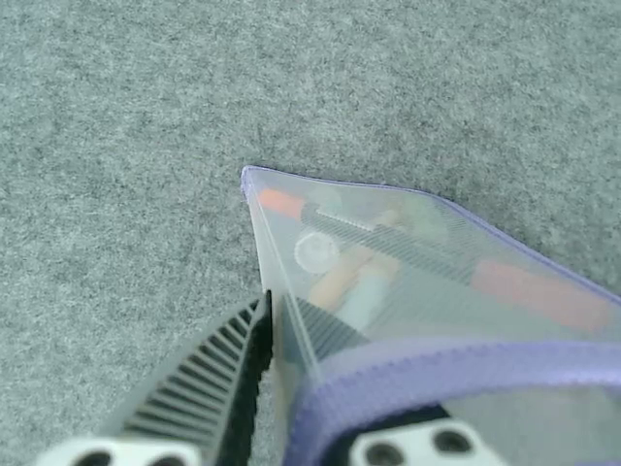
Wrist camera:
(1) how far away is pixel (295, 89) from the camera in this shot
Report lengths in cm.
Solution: Its depth is about 28.8 cm.
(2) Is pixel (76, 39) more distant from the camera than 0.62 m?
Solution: no
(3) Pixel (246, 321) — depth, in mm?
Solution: That's 121 mm.
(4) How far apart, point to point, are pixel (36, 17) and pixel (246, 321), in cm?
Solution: Close to 27.1 cm.
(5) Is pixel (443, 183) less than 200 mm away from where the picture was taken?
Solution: no
